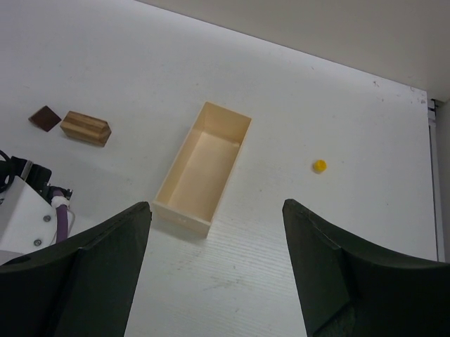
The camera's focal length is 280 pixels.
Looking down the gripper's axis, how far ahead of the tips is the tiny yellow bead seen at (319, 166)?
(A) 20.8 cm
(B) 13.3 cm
(A)
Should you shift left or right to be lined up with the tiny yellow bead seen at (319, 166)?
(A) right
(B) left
(A)
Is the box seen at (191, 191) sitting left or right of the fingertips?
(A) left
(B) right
(A)
